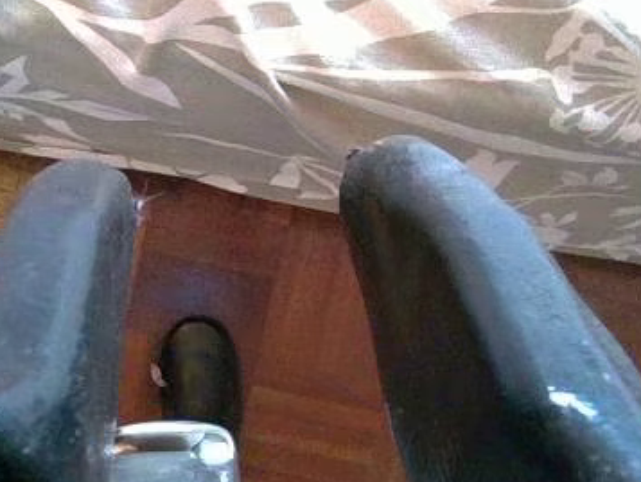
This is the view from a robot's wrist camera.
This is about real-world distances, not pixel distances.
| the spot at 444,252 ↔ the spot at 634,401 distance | 0.8 inches |
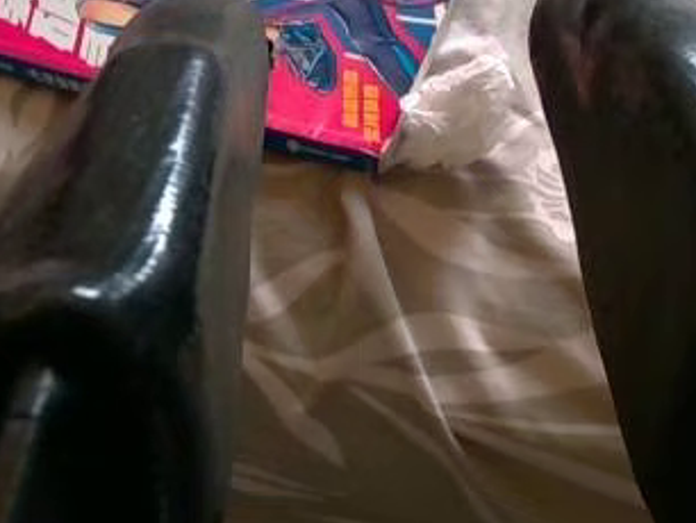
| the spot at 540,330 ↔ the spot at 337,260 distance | 3.1 inches |
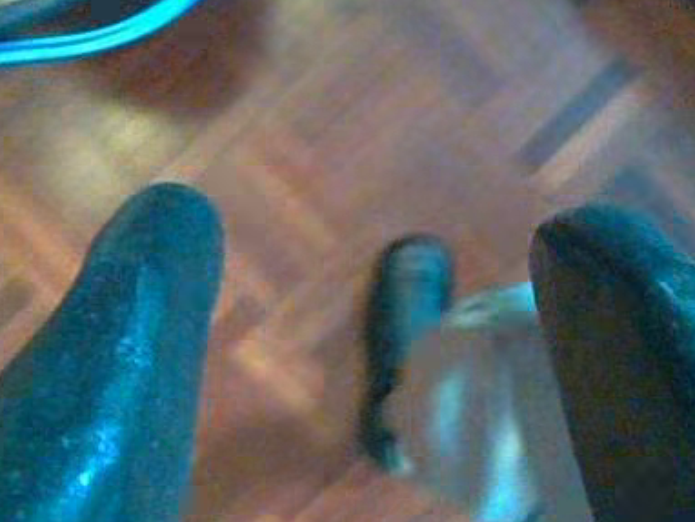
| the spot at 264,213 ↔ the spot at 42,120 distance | 8.0 inches |
